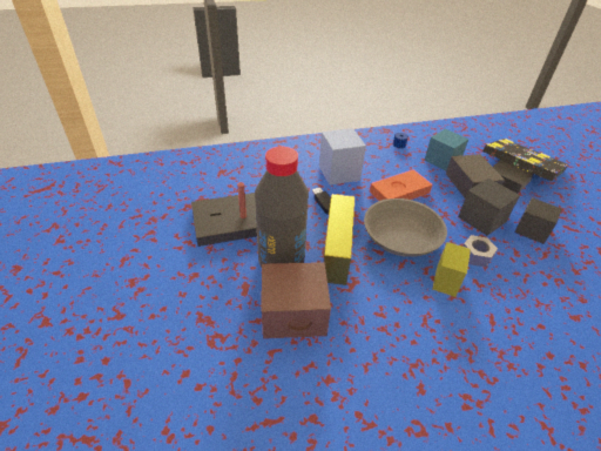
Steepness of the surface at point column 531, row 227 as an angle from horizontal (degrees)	90
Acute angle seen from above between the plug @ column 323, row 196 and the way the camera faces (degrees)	27
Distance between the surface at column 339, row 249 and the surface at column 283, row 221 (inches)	3
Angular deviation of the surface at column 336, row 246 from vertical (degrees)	90
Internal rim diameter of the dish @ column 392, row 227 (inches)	4
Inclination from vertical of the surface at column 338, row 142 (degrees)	89
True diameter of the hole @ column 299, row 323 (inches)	1
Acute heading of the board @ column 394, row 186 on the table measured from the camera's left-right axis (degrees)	28
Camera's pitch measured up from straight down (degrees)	47
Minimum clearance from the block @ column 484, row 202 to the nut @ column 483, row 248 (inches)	1
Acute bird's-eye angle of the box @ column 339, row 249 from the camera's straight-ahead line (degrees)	6
